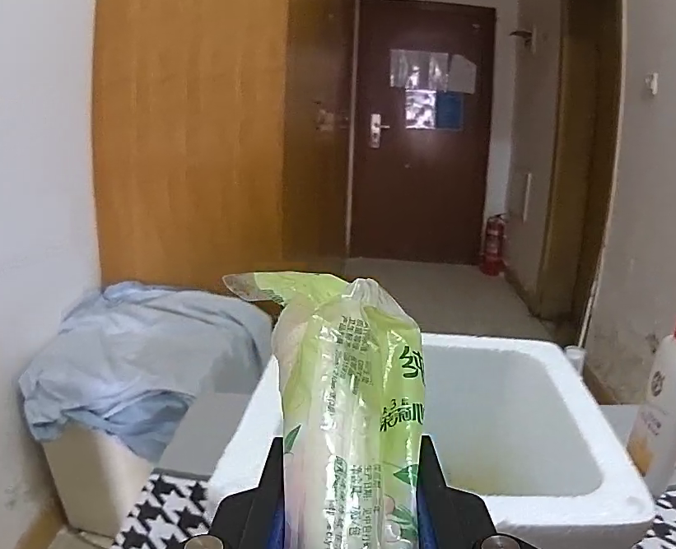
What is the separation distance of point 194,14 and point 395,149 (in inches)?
104.12

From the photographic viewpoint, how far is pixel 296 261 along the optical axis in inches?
64.41

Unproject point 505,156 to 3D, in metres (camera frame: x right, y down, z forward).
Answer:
(1.268, -0.918, 3.673)

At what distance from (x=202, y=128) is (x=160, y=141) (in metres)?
0.134

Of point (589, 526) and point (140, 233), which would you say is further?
point (140, 233)

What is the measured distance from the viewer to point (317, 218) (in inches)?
82.83

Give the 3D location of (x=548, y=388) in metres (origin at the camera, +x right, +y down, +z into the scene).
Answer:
(0.121, 0.064, 0.268)

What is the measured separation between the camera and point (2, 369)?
3.289 ft

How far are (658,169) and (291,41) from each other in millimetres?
1323

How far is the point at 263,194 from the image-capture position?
1373 mm

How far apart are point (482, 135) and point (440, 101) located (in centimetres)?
41.2

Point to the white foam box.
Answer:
[543, 488]

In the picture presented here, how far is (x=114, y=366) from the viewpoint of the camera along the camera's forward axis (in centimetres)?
108.8

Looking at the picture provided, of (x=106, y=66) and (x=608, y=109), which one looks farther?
(x=608, y=109)

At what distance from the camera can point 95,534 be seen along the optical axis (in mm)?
1150

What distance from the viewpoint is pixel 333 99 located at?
256.4cm

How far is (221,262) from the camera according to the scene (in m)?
1.438

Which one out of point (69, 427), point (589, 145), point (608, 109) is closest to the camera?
point (69, 427)
